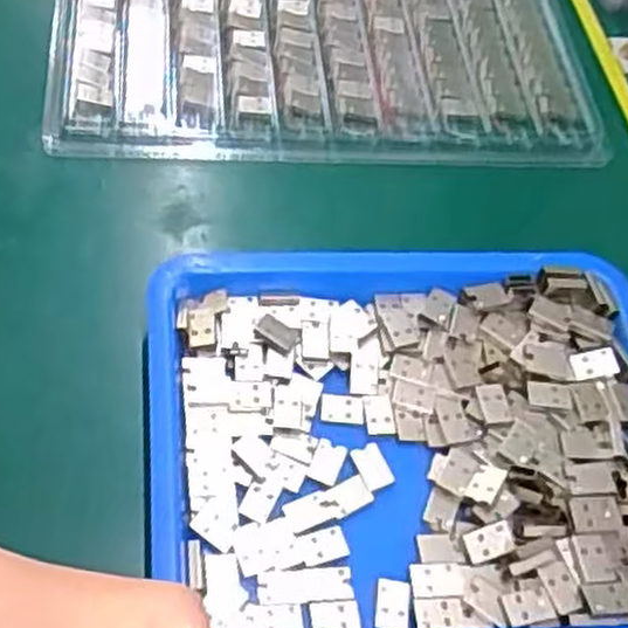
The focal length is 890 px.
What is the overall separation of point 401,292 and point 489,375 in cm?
5.2

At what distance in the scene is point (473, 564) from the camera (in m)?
0.355

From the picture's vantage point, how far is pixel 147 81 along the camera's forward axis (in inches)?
18.31

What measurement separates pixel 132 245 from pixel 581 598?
0.242 m

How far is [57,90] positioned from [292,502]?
0.249m

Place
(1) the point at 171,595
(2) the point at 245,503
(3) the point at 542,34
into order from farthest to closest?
(3) the point at 542,34 → (2) the point at 245,503 → (1) the point at 171,595

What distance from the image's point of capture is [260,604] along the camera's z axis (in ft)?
1.104

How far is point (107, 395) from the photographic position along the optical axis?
15.24 inches

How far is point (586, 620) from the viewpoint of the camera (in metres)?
0.341

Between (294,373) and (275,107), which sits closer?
(294,373)

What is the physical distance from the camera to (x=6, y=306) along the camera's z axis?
39.5 cm

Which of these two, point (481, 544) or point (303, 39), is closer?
point (481, 544)

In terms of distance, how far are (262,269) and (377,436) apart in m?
0.087

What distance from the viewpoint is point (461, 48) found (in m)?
0.519

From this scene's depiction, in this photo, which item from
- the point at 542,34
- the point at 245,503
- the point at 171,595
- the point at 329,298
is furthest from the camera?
the point at 542,34

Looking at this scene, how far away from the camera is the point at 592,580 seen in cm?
34.9

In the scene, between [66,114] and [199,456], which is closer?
[199,456]

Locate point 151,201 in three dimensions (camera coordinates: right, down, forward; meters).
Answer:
(-0.081, -0.056, 0.434)

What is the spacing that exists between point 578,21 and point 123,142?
0.291 meters

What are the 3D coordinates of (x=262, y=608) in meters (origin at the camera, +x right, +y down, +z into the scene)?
(-0.020, 0.108, 0.336)

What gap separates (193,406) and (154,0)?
26.0 cm

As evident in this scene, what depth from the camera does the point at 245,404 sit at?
37.2cm

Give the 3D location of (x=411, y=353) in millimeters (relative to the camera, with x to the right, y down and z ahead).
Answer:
(41, 17, 396)
